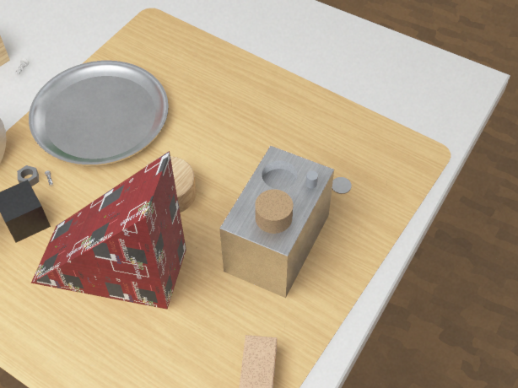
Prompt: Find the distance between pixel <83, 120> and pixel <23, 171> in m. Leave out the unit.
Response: 0.09

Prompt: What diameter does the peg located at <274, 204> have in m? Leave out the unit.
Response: 0.03

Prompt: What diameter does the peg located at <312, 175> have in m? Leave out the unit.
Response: 0.01

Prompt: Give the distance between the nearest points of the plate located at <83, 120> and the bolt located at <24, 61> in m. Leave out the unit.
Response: 0.04

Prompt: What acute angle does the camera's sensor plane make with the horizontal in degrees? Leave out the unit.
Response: 35

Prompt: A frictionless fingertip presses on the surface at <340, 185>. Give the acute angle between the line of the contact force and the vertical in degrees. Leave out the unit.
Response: 0

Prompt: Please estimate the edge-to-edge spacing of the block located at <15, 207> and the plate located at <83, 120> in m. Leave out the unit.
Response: 0.05

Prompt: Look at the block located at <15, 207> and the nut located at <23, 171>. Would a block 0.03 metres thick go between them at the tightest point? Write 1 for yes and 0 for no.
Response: 0

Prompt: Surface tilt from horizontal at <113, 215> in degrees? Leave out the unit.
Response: 49

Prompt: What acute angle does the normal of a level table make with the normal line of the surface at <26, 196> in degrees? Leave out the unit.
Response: 0

